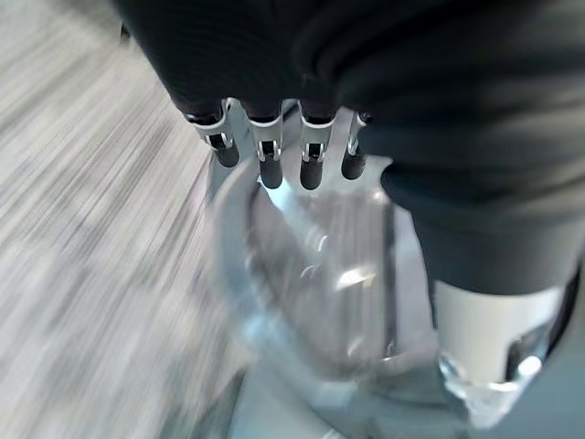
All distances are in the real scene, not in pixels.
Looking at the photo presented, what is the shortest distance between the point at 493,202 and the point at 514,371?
0.178 ft

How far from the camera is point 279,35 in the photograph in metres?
0.064

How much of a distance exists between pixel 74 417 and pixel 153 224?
316 millimetres

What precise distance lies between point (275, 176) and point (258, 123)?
0.180ft

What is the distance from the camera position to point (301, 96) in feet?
0.282

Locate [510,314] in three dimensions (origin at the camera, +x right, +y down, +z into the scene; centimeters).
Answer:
(5.3, 1.9, 7.2)

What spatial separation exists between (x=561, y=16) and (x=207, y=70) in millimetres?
74

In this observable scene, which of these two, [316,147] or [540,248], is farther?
[316,147]

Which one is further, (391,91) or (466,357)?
(466,357)

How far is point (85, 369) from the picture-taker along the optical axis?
42.3 centimetres

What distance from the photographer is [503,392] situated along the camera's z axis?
0.282 feet

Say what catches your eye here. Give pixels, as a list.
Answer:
- door glass (320,274)

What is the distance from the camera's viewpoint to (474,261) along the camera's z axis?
0.228 ft

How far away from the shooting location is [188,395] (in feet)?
1.649

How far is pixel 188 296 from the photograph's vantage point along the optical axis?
0.549m

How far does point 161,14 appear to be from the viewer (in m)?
0.063

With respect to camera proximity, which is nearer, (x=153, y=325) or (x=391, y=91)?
(x=391, y=91)

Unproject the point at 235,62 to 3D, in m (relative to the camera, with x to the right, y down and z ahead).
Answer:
(-0.016, -0.045, 0.074)
